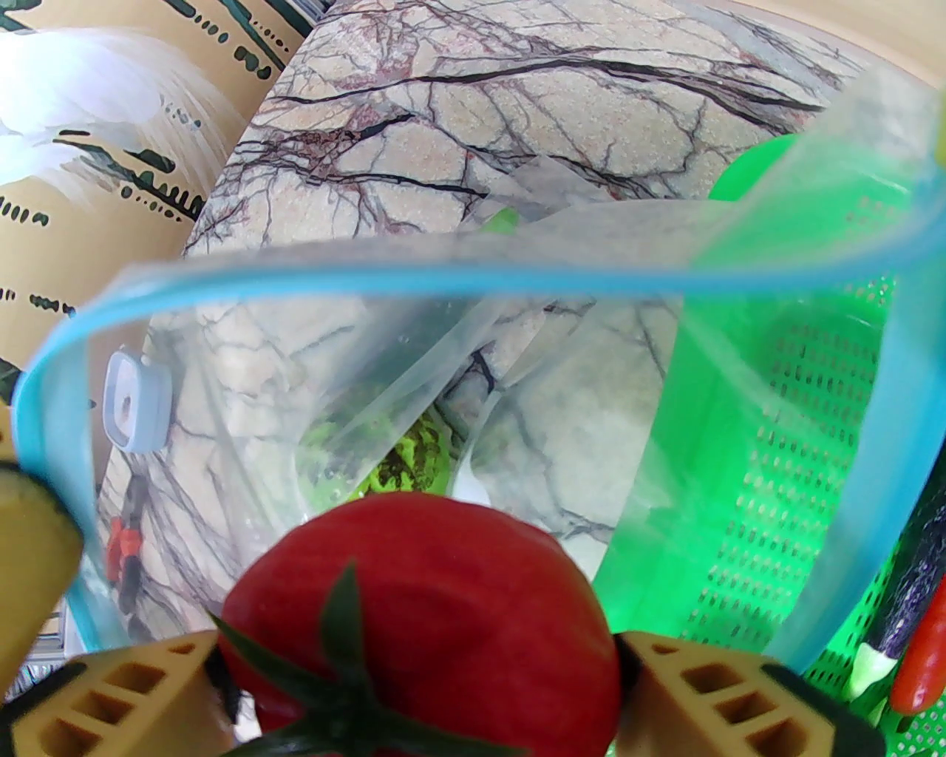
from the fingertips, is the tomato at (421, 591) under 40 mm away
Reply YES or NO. YES.
